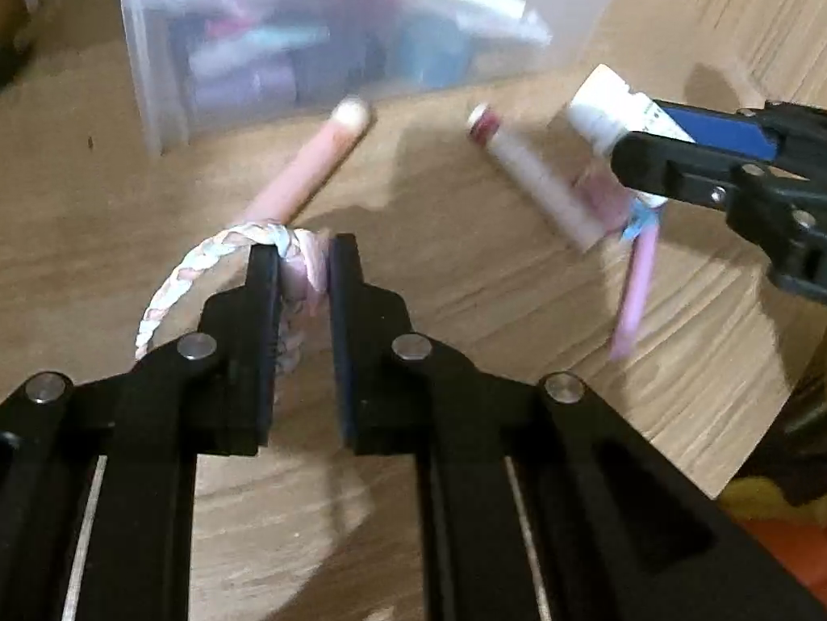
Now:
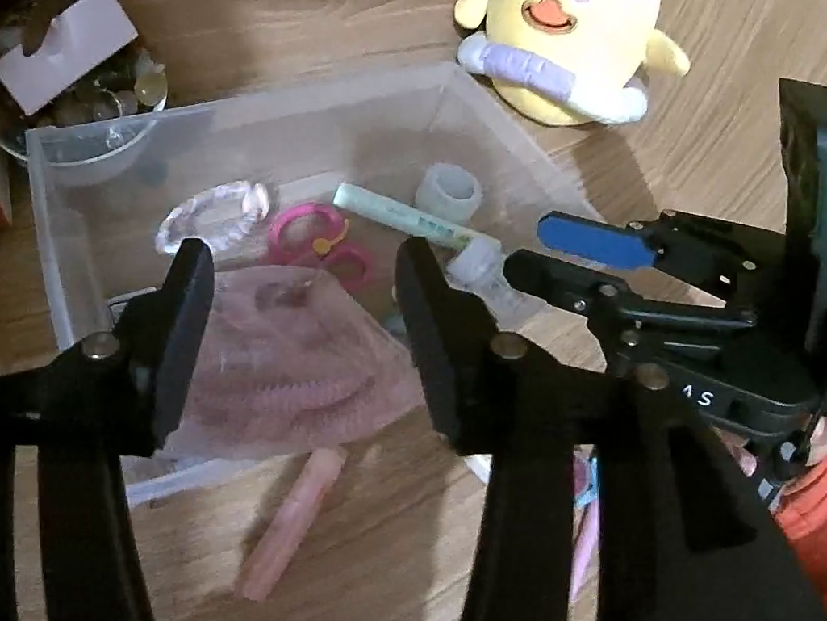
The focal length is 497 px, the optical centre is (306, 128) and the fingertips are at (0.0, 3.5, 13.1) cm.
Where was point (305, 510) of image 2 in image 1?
[323, 151]
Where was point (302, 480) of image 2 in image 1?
[322, 125]
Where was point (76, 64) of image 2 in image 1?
out of view
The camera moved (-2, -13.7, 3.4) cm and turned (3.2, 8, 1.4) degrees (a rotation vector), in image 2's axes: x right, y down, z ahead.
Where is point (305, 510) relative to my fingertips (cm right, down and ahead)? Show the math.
In image 1: (323, 151)
Lens distortion: too large to triangulate
Depth by eye ≈ 16.2 cm
Right of the camera ≈ 0.0 cm
Down from the camera ≈ 15.9 cm
Offset = (right, down, depth) - fingertips = (0.0, 15.9, 16.2) - (0.0, 3.5, 13.1) = (0.0, 12.4, 3.1) cm
Between the fingers? no
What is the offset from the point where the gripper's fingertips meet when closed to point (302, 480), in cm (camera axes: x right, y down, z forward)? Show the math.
In image 1: (322, 125)
Lens distortion: too large to triangulate
Depth by eye ≈ 17.2 cm
Right of the camera ≈ -0.2 cm
Down from the camera ≈ 14.9 cm
Offset = (right, down, depth) - fingertips = (-0.2, 14.9, 17.2) - (0.0, 3.5, 13.1) = (-0.2, 11.4, 4.1) cm
Between the fingers? no
